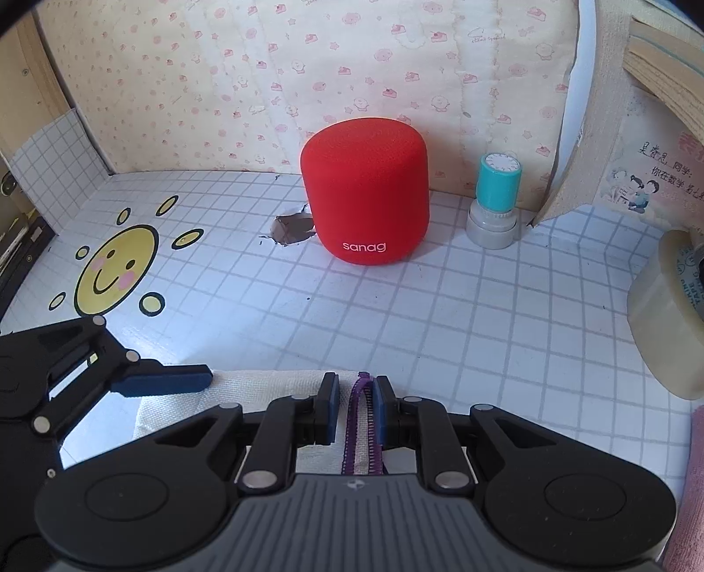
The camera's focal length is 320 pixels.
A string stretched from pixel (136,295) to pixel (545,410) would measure 31 cm.
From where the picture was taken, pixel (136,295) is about 24 cm away.
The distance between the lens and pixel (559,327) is 17 cm.
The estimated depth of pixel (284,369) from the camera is 19 cm.
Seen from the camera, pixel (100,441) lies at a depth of 17 cm.
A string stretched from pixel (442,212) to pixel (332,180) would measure 11 cm.
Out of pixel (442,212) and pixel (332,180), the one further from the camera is pixel (442,212).
